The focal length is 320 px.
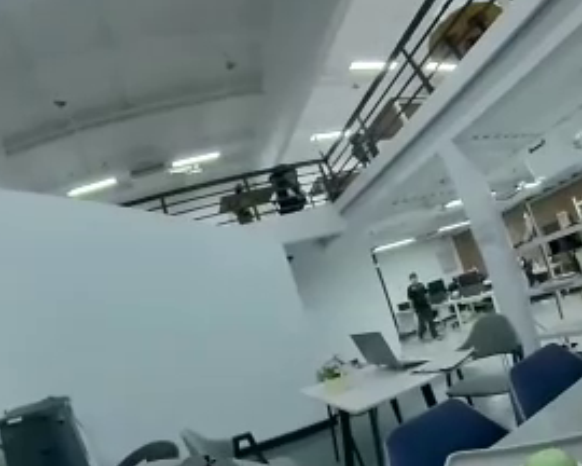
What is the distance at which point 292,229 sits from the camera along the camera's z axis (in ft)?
16.11

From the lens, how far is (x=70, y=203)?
272.5cm

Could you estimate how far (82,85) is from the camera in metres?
4.55

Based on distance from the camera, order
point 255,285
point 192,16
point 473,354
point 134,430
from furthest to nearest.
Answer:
point 192,16 → point 255,285 → point 134,430 → point 473,354

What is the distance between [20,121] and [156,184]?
3.47 meters

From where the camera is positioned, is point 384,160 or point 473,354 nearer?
point 473,354

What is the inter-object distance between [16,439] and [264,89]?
6743 millimetres

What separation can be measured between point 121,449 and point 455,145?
4.21m

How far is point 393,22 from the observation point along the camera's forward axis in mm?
5442

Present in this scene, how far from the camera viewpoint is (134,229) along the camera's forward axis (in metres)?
2.86

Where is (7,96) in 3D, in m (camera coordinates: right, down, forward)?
(-4.234, -2.441, 3.871)

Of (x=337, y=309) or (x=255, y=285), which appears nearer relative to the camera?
(x=255, y=285)

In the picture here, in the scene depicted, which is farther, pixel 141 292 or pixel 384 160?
pixel 384 160

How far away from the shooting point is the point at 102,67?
14.733 feet

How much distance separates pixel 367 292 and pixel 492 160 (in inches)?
117.36

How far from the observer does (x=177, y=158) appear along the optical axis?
722.0cm

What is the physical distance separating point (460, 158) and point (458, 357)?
2.26m

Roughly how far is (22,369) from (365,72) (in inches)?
287.59

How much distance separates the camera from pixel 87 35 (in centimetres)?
389.0

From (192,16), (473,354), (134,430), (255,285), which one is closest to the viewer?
(473,354)

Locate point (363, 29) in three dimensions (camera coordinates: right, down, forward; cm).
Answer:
(132.2, -347.3, 543.1)

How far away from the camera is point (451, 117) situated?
3025 millimetres

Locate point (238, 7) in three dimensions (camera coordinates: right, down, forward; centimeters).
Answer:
(-64.2, -347.6, 465.1)
